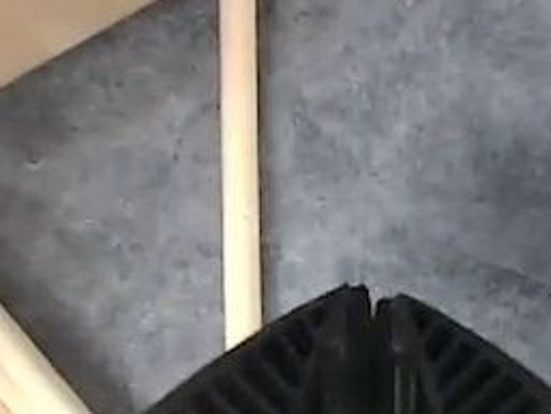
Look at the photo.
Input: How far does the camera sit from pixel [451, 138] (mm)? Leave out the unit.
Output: 157
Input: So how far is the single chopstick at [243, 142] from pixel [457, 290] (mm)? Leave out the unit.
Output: 43
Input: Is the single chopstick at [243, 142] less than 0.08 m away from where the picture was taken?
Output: no
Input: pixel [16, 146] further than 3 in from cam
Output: yes
